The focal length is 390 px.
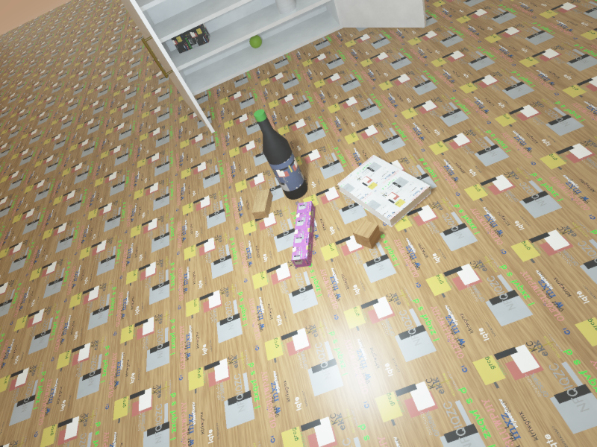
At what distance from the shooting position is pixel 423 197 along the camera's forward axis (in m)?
1.042

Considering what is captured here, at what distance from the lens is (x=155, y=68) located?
2.267 metres

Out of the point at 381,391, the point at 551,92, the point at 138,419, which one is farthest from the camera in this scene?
the point at 551,92

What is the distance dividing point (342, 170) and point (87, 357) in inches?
36.03

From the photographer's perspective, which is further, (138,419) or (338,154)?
(338,154)

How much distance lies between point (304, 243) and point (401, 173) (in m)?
0.336

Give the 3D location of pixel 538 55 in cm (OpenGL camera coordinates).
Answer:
(77.4, 54.3, -125.3)

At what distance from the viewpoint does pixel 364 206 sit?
108.8 cm

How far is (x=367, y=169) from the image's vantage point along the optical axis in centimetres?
114.0

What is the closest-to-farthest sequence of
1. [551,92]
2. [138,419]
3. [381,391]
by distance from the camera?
[381,391]
[138,419]
[551,92]

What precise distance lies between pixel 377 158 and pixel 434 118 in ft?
0.816

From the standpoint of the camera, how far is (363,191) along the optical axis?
1.090 meters

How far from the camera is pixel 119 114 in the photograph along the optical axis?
2.030 m

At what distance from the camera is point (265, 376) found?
87.9 centimetres

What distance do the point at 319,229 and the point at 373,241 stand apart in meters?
0.173

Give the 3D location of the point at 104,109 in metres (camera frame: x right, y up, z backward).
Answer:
(-1.060, 0.623, -2.127)

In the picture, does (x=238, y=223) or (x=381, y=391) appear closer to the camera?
(x=381, y=391)

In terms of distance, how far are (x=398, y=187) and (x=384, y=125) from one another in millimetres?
319

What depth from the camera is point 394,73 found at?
1452mm

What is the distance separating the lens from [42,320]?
123.5 centimetres

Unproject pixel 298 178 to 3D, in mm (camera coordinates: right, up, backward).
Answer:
(-1, 134, -1155)

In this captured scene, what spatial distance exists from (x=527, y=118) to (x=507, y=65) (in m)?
0.283
